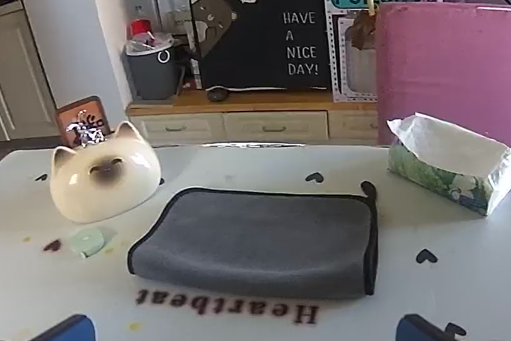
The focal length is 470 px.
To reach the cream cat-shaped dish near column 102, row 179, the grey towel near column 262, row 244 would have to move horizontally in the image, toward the left.
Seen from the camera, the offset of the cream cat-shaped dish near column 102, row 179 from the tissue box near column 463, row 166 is 487 mm to the left, 14 mm down and 96 mm forward.
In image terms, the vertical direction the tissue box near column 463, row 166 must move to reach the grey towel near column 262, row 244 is down.
